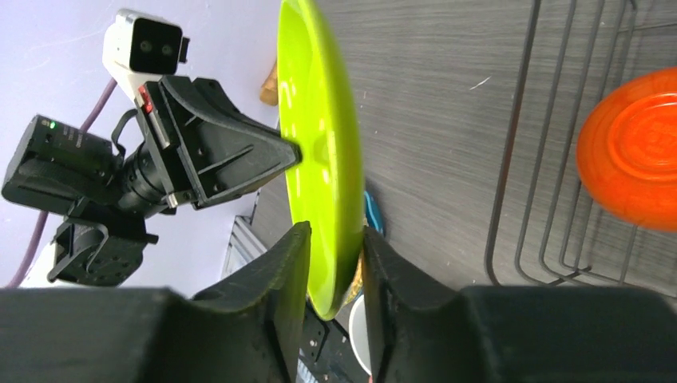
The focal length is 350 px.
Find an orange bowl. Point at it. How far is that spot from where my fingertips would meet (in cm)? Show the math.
Where the fingertips would meet: pixel (333, 231), depth ≈ 14.9 cm
Orange bowl: pixel (626, 151), depth ≈ 21.0 cm
Forward = object depth - fingertip depth = 21.0 - 14.9 = 6.1 cm
Right of the fingertips ≈ 17.9 cm
Down from the fingertips ≈ -4.2 cm
Distance = √(forward² + right² + down²) = √(6.1² + 17.9² + (-4.2)²) = 19.4 cm
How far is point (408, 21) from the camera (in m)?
0.467
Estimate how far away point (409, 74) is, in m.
0.457
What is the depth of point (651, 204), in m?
0.210
